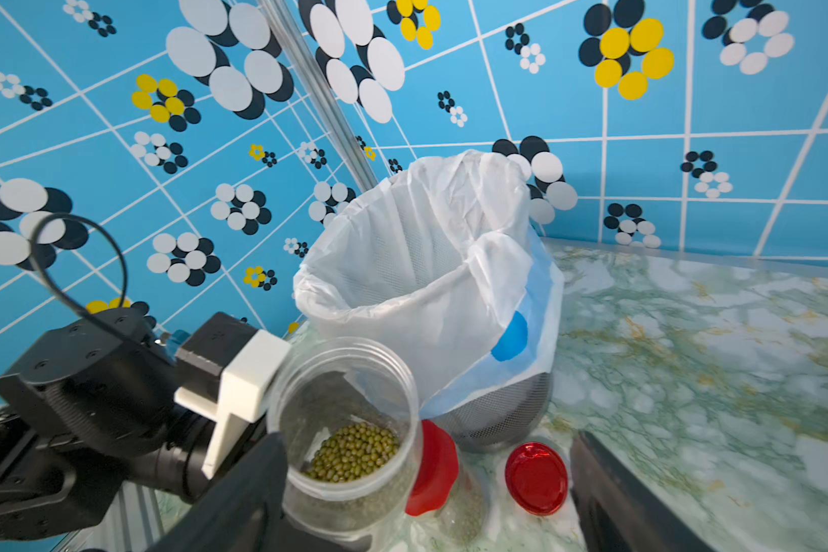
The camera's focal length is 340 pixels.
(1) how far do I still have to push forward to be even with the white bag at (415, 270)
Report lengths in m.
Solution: approx. 0.354 metres
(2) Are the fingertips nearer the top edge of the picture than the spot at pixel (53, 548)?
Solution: yes
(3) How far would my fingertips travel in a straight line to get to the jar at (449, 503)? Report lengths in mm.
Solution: approx. 258 millimetres
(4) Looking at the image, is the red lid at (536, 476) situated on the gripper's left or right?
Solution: right
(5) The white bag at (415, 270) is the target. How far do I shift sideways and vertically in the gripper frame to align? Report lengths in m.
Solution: left by 0.008 metres and down by 0.137 metres
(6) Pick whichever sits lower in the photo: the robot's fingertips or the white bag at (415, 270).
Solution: the robot's fingertips
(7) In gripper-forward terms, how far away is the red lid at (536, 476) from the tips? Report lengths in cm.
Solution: approx. 17.0 centimetres
